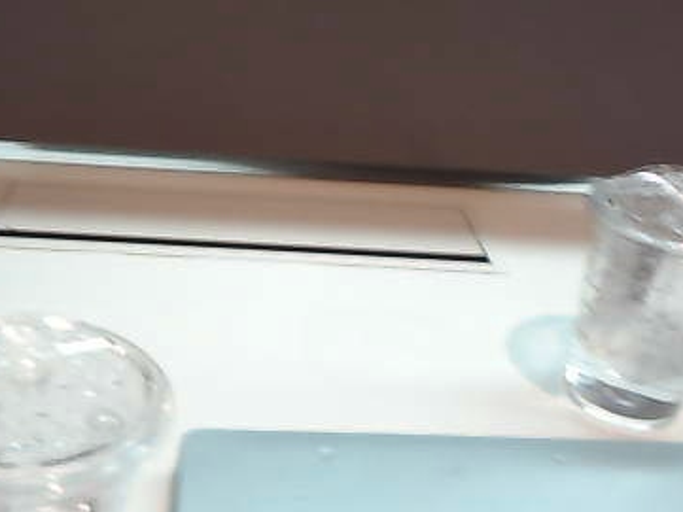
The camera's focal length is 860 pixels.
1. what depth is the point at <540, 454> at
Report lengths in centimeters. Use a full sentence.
The point at <540, 454> sits 44.2 cm from the camera.
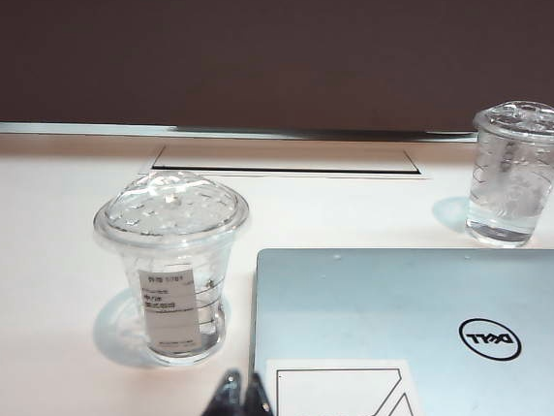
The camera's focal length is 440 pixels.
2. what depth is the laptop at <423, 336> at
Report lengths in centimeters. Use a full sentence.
The laptop at <423, 336> sits 30.5 cm from the camera.
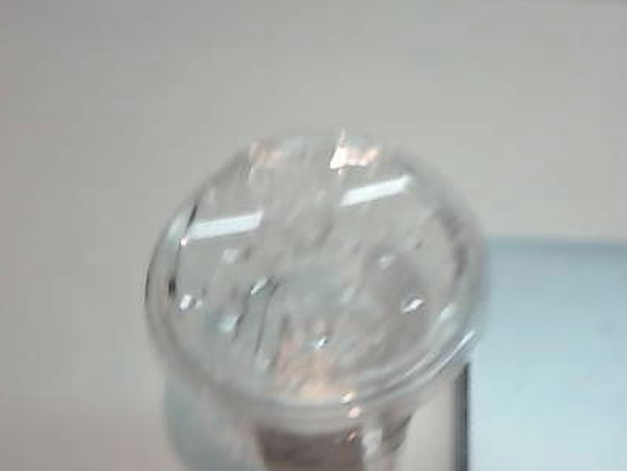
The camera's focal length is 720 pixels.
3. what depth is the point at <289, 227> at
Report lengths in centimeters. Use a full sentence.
The point at <289, 227> sits 19.4 cm from the camera.
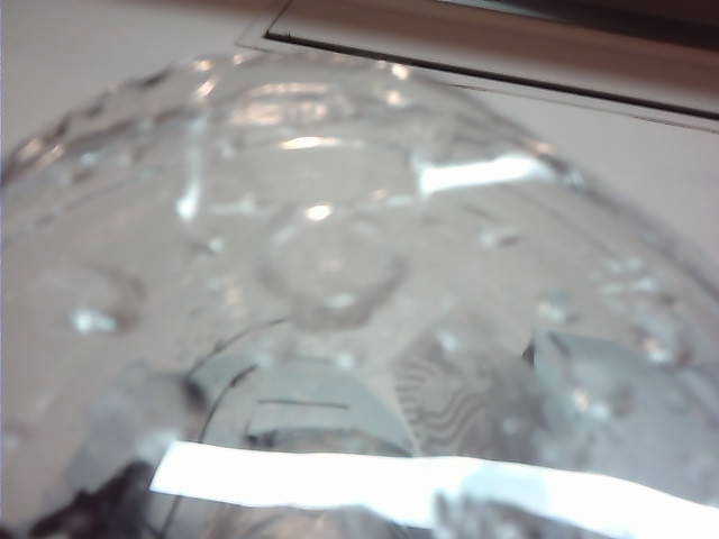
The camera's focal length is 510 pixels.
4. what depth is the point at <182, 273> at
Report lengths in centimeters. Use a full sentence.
The point at <182, 273> sits 20.0 cm from the camera.
